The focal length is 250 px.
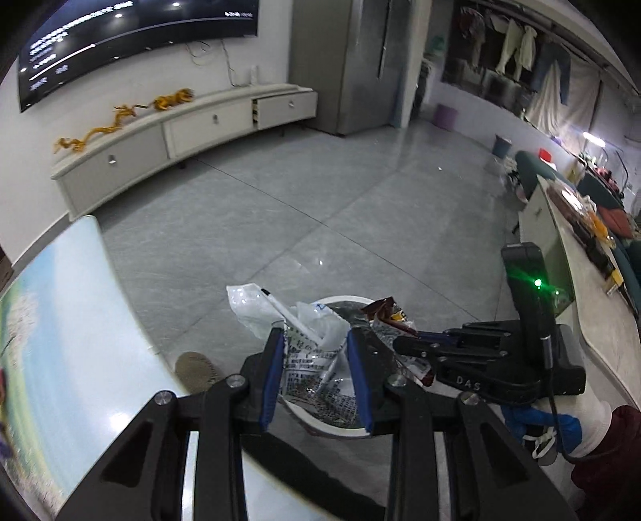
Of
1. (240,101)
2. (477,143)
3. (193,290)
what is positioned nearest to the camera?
(193,290)

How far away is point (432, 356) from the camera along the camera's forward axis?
0.572 feet

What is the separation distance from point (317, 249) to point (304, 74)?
5.254ft

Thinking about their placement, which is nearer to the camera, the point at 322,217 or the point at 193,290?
the point at 193,290

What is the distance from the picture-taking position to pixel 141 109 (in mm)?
868

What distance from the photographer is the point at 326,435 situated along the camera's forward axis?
0.296m

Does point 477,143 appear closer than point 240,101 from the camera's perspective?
No

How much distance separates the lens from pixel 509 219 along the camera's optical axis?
4.201 ft

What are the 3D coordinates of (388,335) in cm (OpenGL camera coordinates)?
(6.8, -6.3, -22.4)

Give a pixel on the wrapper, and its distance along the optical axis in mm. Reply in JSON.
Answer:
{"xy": [384, 311], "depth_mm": 231}

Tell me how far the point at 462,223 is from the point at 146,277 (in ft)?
4.836

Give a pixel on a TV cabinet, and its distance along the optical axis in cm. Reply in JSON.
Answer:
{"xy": [180, 128], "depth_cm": 100.6}

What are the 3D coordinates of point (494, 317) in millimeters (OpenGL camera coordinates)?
(679, -181, -752)

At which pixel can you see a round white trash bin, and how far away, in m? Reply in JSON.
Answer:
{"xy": [340, 431], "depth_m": 0.290}

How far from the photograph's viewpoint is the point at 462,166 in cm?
178.4

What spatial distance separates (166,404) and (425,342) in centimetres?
20.3

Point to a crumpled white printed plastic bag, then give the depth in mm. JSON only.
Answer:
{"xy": [308, 352], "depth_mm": 132}

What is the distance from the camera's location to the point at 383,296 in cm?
78.3

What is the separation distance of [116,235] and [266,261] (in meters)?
0.787

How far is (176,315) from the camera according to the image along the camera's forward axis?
26.13 inches

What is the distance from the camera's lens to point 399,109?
207.8cm
